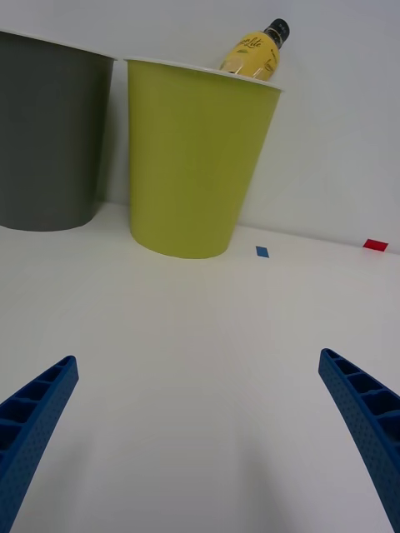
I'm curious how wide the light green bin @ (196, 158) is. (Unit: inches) 6.6
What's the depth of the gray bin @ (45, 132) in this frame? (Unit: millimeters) 388
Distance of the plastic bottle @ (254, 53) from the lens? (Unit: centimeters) 42.3
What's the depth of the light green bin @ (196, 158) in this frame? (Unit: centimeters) 38.5
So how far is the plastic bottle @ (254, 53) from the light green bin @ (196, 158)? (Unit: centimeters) 17.3
